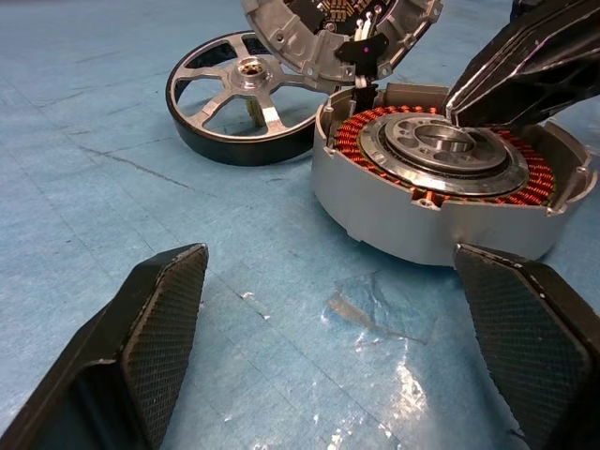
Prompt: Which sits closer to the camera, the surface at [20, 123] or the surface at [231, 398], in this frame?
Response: surface at [231, 398]

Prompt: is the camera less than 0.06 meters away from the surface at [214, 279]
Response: no

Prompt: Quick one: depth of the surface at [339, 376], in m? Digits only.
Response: 0.096

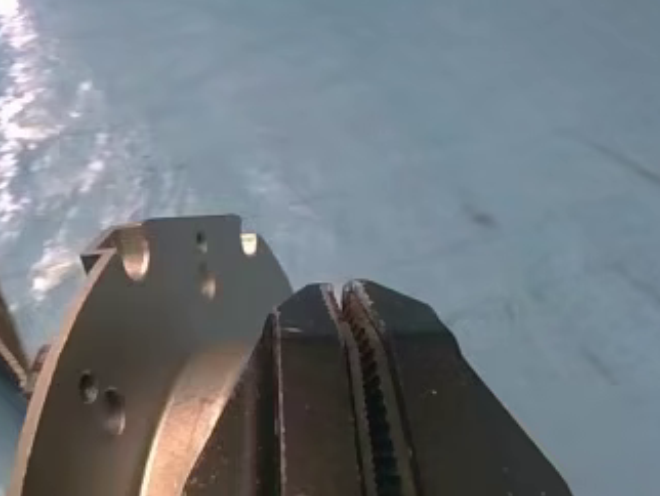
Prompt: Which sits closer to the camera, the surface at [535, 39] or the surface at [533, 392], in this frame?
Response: surface at [533, 392]

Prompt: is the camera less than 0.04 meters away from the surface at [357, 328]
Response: no

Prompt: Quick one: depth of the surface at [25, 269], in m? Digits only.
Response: 0.254

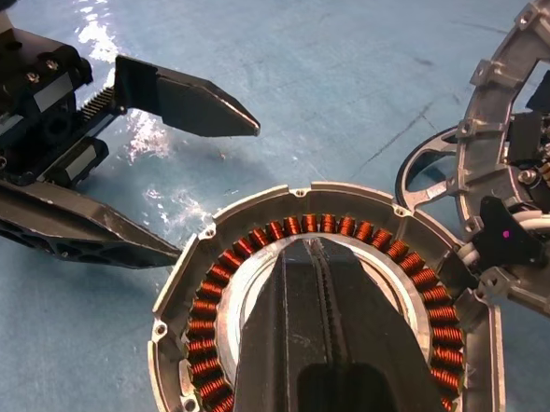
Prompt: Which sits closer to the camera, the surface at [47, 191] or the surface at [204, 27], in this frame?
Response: surface at [47, 191]

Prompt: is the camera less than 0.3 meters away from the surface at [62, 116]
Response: yes

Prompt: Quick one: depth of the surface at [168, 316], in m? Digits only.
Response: 0.110

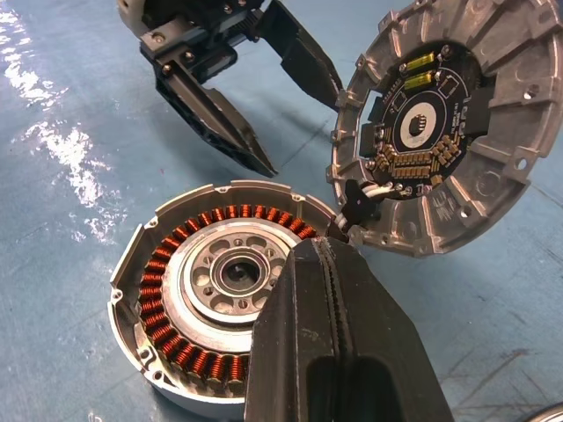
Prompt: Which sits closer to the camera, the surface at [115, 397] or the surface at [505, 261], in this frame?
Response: surface at [115, 397]

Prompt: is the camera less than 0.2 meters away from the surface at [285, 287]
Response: yes

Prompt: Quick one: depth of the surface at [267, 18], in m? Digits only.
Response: 0.206

